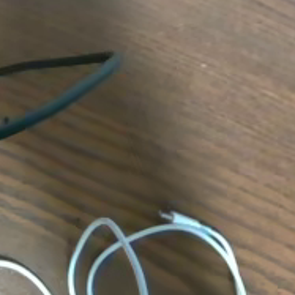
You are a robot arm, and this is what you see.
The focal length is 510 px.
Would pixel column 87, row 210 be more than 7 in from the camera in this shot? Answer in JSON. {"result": true}
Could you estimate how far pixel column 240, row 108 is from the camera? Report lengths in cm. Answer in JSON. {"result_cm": 34.2}
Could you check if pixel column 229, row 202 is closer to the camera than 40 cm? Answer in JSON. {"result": true}
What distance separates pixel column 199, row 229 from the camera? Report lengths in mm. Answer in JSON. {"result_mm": 314}
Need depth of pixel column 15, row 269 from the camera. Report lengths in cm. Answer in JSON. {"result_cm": 27.5}
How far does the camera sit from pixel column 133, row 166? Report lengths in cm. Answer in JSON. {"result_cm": 31.1}
